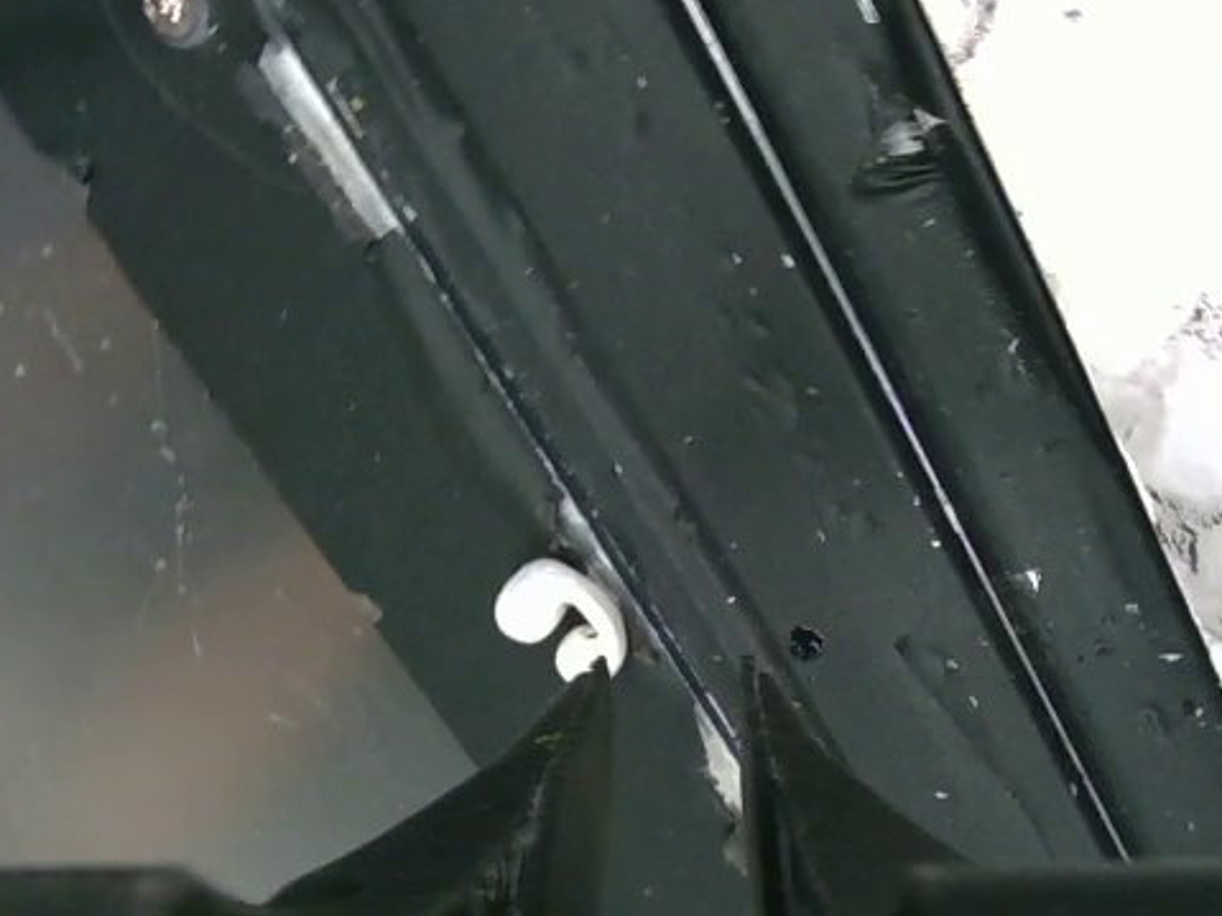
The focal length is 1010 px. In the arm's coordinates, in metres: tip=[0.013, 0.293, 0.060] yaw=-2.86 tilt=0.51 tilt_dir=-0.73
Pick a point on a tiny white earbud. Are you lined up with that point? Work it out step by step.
Tiny white earbud: at (537, 598)
Spot straight below the gripper: (758, 553)
Error right in the picture ≈ -0.043 m
Error up in the picture ≈ -0.011 m
Picture right, in the arm's axes = (cos(yaw), sin(yaw)) = (cos(-2.86), sin(-2.86)) = (-0.961, -0.278)
Picture up, in the arm's axes = (-sin(yaw), cos(yaw)) = (0.278, -0.961)
Move = error right * picture right + error up * picture up = -0.043 * (-0.961, -0.278) + (-0.011) * (0.278, -0.961) = (0.038, 0.023) m
Target = tip + move = (0.013, 0.293) + (0.038, 0.023) = (0.051, 0.316) m
Length of the move = sqrt(0.038^2 + 0.023^2) = 0.044 m
Lined up (within 0.02 m)? 0.044 >= 0.02, so no
